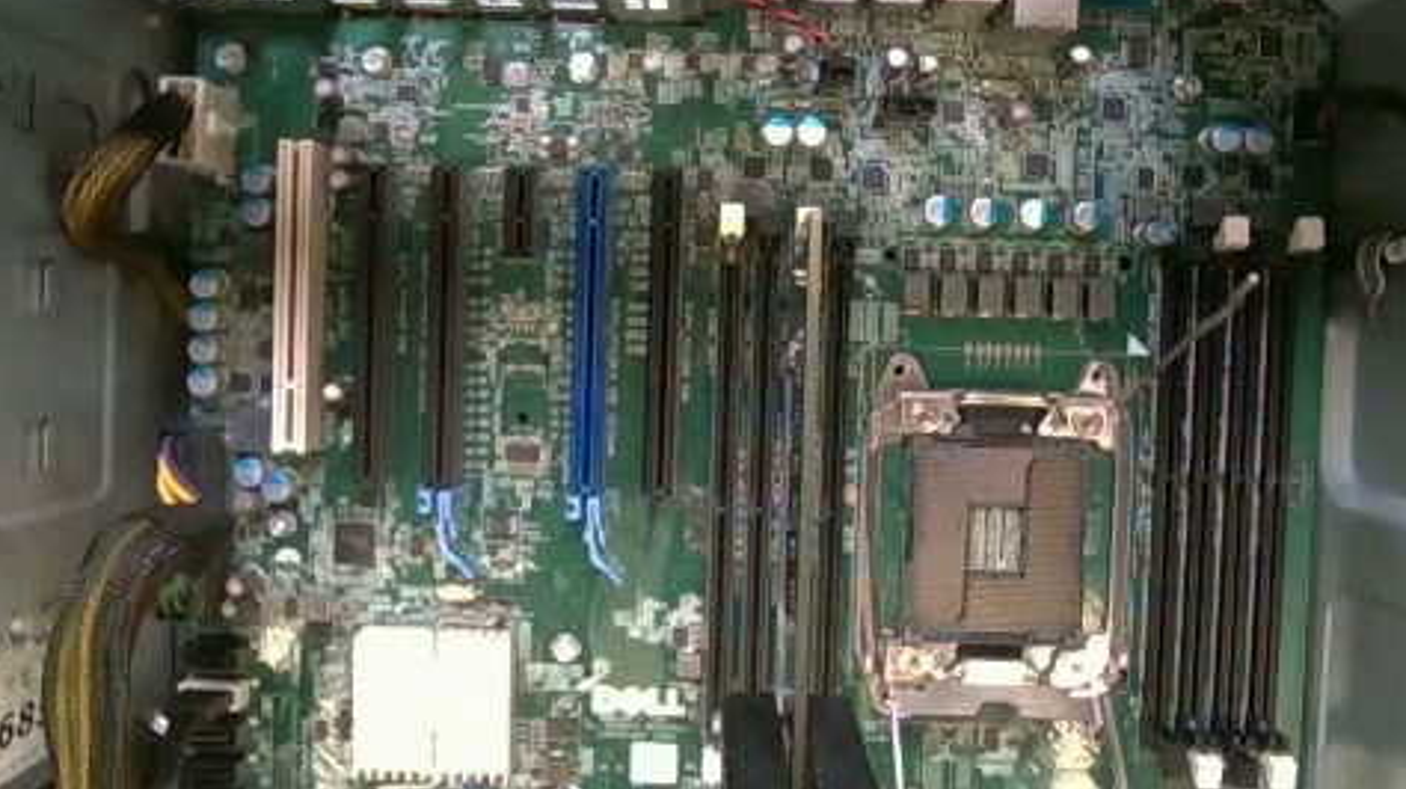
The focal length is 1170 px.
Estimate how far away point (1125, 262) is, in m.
0.33
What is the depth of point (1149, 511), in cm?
33.0
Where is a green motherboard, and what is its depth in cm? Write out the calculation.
Position in the image: (1007, 185)
Edge pixels: (234, 463), (1156, 426)
Size in pixels = √((1156 - 234)² + (463 - 426)²) = 923 px
Real size ≈ 26.0 cm
Distance from the camera = focal length · real size / size in pixels = 1170 · 26.0 / 923 = 33.0 cm
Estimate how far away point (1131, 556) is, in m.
0.33
